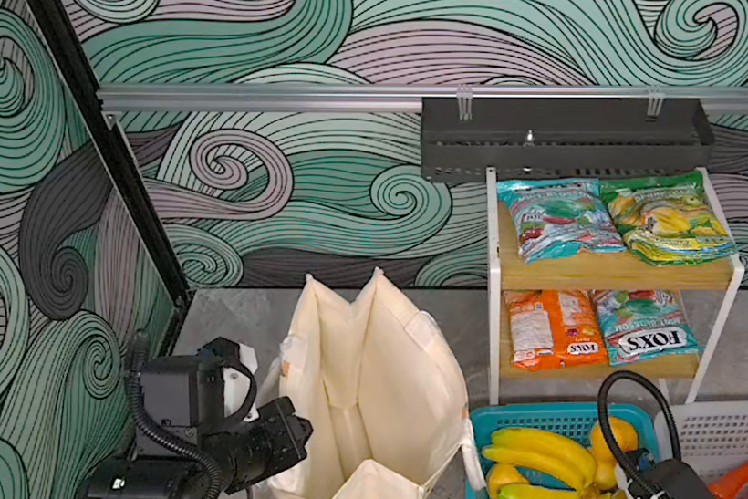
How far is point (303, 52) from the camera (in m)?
0.936
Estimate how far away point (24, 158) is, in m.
0.852
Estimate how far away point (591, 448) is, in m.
0.935
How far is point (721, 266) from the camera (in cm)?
77.7
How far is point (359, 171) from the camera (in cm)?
108.9
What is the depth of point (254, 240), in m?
1.188
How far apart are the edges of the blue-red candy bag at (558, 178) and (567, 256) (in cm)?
12.6
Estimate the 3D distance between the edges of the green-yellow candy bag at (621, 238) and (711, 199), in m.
0.137
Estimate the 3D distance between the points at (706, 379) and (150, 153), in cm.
91.7
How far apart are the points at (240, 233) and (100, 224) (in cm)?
22.4
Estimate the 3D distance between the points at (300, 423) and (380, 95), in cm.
51.8
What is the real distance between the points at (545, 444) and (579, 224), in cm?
32.7
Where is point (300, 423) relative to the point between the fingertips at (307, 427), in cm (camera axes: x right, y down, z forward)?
-0.3, -0.6, -1.9
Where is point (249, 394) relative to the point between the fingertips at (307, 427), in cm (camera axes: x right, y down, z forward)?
-2.3, -4.7, -13.2
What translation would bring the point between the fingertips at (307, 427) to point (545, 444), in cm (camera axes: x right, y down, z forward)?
29.2, 4.9, 19.9
